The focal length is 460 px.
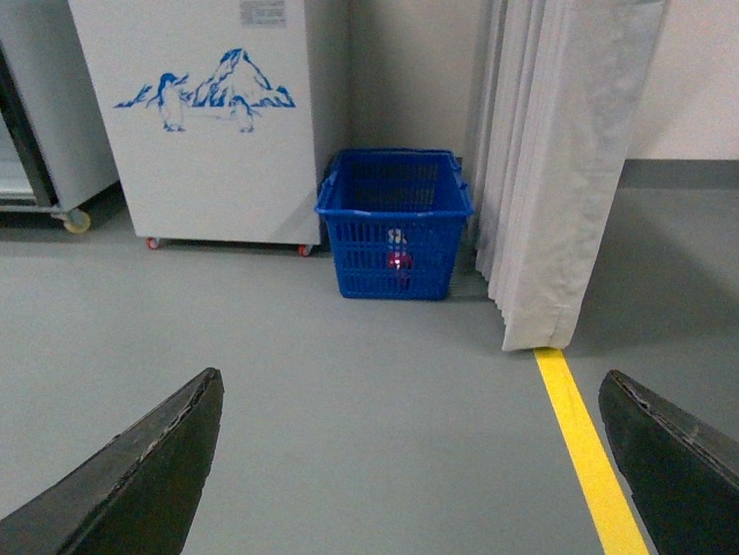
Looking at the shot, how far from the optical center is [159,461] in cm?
7.5

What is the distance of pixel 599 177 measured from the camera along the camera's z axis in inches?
28.34

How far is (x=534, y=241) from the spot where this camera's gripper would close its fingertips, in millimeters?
756

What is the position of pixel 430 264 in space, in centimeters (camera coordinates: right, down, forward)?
(13.1, -4.1, 100.5)

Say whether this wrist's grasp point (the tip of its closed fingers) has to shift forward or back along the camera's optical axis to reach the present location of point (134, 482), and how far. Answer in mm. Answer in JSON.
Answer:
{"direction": "back", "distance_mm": 32}

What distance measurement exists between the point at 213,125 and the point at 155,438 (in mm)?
1082

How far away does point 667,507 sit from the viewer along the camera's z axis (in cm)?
8.0

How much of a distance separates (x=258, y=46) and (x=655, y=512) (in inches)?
40.98

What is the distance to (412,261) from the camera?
1.01 metres

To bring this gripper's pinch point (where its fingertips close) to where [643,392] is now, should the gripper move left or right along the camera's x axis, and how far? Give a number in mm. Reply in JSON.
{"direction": "right", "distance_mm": 45}

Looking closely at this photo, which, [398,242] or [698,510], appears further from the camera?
[398,242]

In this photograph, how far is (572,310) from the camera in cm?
85.9

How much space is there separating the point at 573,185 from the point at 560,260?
14.1 centimetres

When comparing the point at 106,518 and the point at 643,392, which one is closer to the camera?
the point at 106,518

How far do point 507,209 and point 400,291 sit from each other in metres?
0.30

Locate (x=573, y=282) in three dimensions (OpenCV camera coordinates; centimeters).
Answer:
(36.7, -0.1, 82.7)

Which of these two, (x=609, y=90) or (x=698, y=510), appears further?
(x=609, y=90)

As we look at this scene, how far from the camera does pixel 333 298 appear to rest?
1100 millimetres

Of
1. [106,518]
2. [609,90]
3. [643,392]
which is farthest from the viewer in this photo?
[609,90]

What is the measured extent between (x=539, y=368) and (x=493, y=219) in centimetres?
32.5

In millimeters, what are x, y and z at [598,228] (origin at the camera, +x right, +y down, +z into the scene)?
(383, -92, 767)

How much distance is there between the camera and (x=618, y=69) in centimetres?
63.9

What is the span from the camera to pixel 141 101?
101.8cm

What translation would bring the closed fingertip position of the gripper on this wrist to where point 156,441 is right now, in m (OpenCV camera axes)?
(-0.043, 0.003, -0.025)

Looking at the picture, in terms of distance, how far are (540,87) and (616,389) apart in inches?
28.65

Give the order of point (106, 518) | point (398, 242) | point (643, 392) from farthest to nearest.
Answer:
point (398, 242), point (643, 392), point (106, 518)

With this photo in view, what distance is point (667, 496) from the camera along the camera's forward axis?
0.08 metres
